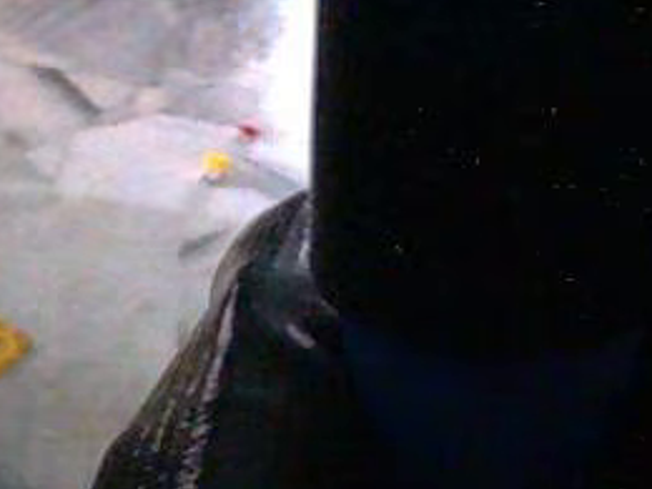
Operator: So how far away from us is the dark blue handle seen at <497, 415> in this picture? Use a full sentence.
Robot: The dark blue handle seen at <497, 415> has a depth from the camera of 0.06 m.
Operator: The surface at <407, 480> to the surface at <279, 389>, how far? Use a full sentence.
Robot: The surface at <407, 480> and the surface at <279, 389> are 0.01 m apart.
Operator: Find the real distance, not the image one, between the surface at <33, 450> and the dark blue handle seen at <497, 415>. Use a full sentence.
Robot: The Euclidean distance from the surface at <33, 450> to the dark blue handle seen at <497, 415> measures 1.07 m.
Operator: How much further from the camera does the surface at <33, 450> appear to be than the surface at <600, 374>? Use a full sentence.
Robot: The depth gap between the surface at <600, 374> and the farther surface at <33, 450> is 1.01 m.
